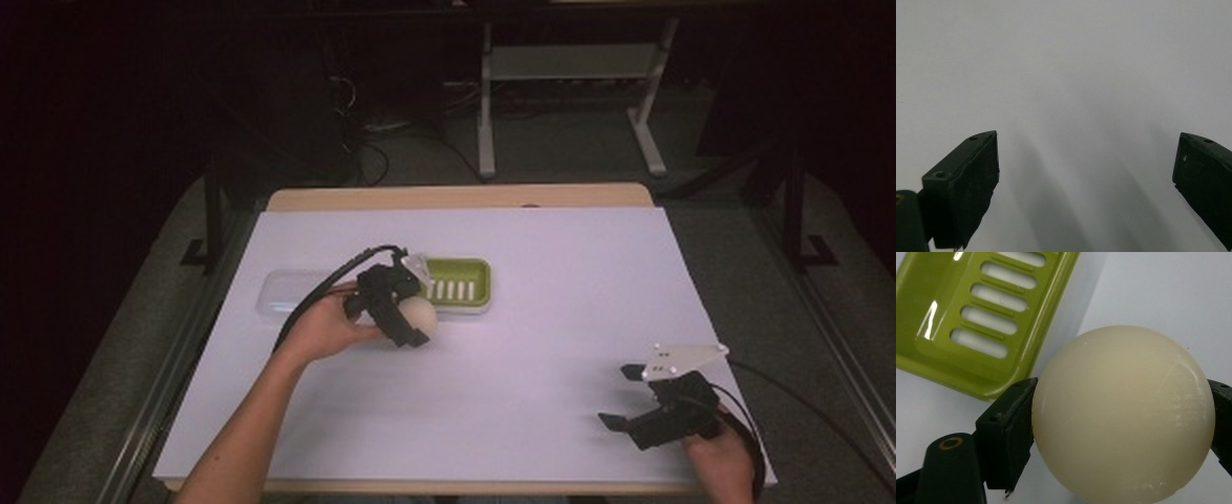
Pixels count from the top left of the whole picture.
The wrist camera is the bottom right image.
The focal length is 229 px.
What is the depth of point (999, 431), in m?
0.065
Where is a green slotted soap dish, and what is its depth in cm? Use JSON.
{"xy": [974, 320], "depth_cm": 15.7}
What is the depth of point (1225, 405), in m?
0.079
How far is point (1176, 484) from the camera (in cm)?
7.6
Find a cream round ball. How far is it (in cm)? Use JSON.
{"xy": [1122, 415], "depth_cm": 7.5}
